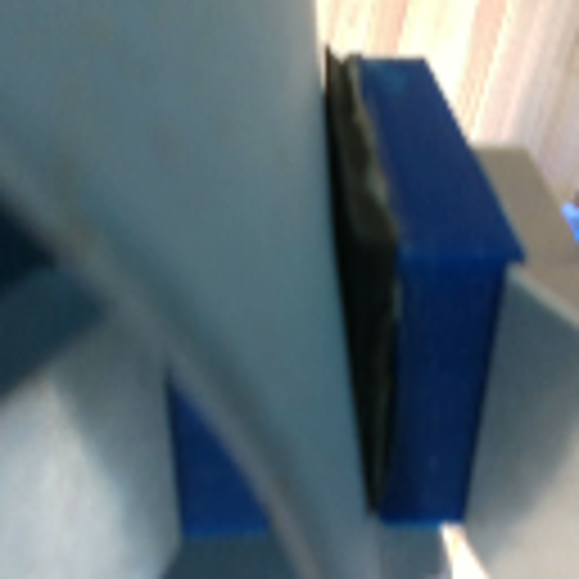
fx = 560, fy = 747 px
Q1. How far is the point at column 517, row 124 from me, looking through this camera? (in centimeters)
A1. 59.6 centimeters

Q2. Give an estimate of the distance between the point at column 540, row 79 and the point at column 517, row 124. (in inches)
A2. 1.6 inches

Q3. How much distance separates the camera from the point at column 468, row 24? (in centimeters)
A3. 56.8 centimeters

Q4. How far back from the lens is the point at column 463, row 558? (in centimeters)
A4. 68.0 centimeters

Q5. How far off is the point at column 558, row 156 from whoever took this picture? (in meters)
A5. 0.609 meters

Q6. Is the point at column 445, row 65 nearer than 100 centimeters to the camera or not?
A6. yep

